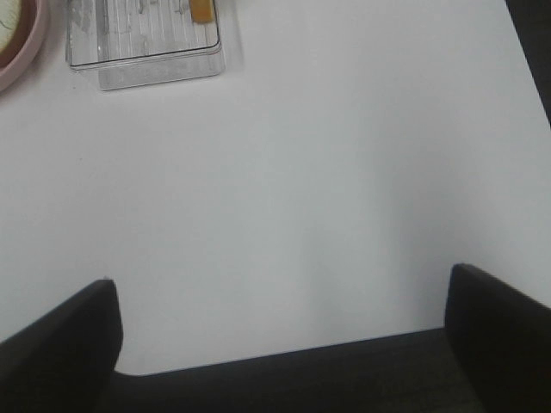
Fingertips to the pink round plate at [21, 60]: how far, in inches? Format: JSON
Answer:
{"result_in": 15}
